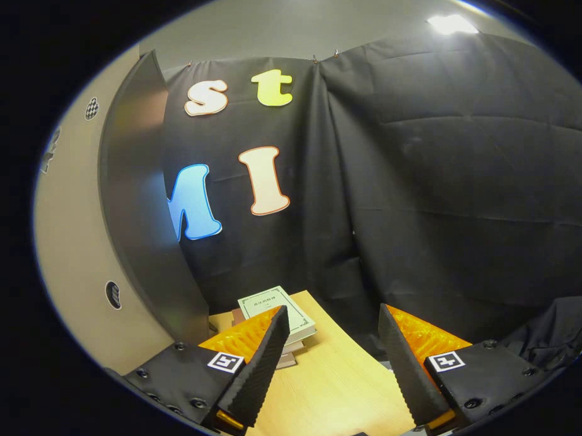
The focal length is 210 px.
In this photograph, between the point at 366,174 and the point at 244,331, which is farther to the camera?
the point at 366,174

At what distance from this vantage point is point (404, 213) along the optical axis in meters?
0.61

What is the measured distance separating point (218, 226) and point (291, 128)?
0.55 m

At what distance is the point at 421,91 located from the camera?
0.45 metres

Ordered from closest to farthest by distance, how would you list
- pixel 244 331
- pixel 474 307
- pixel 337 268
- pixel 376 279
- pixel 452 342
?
pixel 452 342 → pixel 244 331 → pixel 474 307 → pixel 376 279 → pixel 337 268

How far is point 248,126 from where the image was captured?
29.05 inches

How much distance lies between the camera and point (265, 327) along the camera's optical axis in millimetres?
111

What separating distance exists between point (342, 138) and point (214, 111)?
0.54 metres

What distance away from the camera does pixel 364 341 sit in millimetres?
856

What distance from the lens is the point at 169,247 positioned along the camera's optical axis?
44.6 centimetres

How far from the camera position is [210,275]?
0.73m

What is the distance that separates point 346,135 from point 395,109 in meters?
0.23

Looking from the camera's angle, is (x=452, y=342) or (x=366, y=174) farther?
(x=366, y=174)

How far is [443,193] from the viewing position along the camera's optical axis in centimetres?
49.0

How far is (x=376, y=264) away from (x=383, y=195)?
1.032 feet

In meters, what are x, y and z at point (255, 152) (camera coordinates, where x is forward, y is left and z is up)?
(0.761, 0.150, 0.295)

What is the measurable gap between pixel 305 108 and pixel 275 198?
0.50 meters

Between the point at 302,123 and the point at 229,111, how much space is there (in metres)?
0.34

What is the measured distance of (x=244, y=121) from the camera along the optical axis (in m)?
0.73

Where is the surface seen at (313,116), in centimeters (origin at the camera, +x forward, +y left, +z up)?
(79.7, -7.5, 51.9)

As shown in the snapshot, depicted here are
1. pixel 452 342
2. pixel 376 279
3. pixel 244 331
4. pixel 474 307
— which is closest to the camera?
pixel 452 342

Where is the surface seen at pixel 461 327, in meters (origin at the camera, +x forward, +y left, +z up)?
(0.463, -0.646, -0.505)

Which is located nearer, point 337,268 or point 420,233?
point 420,233
